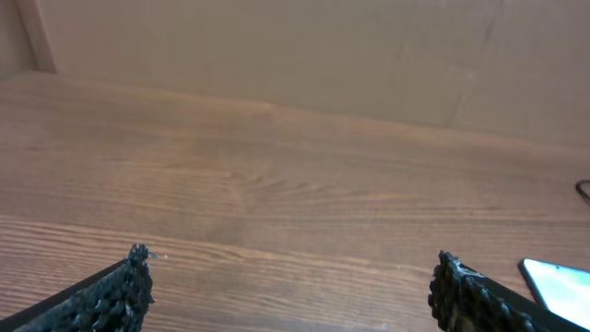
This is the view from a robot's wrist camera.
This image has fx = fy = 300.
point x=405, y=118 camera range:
62.5cm.
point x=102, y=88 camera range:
57.7cm.
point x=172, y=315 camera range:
24.1cm.
